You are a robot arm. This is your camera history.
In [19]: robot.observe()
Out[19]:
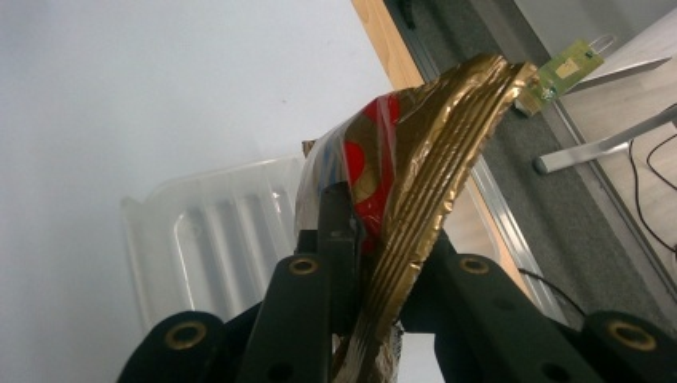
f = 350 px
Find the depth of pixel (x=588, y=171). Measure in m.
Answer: 1.329 metres
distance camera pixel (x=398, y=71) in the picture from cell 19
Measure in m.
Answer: 0.441 metres
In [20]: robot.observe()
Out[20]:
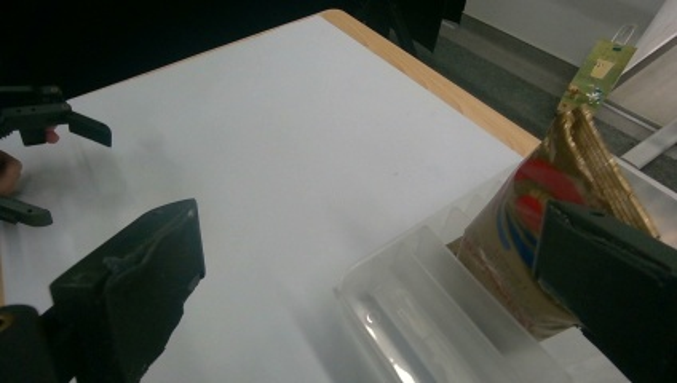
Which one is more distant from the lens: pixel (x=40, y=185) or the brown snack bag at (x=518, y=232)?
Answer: pixel (x=40, y=185)
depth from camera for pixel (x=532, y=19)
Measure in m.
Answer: 1.488 metres
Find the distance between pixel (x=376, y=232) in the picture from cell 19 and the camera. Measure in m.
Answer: 0.079 metres
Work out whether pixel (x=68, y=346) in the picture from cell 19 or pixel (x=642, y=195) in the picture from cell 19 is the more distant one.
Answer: pixel (x=642, y=195) in the picture from cell 19
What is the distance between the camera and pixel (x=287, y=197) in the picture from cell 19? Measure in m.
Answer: 0.326 metres
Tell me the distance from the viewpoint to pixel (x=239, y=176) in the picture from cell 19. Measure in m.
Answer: 0.319 metres
